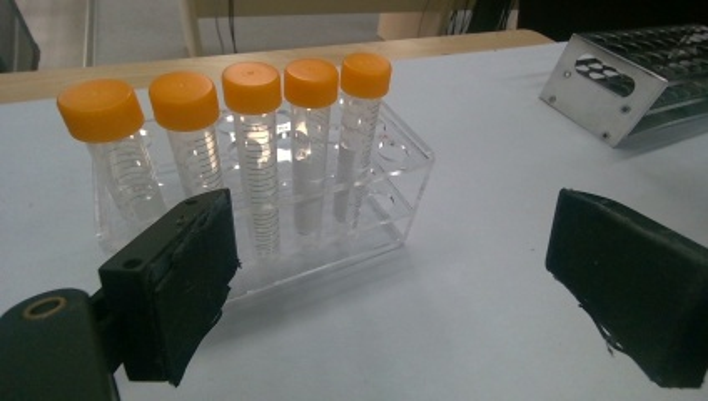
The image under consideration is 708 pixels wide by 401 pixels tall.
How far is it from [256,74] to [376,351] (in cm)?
14.3

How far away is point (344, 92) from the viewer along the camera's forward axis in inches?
5.93

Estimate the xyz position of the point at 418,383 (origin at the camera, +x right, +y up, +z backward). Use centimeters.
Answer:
(3.2, -9.0, -17.8)

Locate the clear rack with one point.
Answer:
(393,196)

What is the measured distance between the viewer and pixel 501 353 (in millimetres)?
194

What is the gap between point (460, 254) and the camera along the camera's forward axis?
0.787 feet

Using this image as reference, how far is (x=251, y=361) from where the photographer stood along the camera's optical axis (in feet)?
0.576

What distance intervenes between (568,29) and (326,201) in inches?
55.44

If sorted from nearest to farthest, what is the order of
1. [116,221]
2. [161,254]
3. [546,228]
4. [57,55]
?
[161,254], [116,221], [546,228], [57,55]

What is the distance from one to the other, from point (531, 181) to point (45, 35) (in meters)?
2.394

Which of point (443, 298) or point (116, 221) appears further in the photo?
point (443, 298)

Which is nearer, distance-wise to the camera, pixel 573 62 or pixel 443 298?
pixel 443 298

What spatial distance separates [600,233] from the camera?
8.1 centimetres

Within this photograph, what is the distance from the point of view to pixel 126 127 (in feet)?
0.368

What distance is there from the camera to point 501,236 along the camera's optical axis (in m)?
0.256

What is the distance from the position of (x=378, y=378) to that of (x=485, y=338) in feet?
0.215

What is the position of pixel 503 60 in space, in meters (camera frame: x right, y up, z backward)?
(0.202, 0.188, -0.487)

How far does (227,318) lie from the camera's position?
7.45 inches
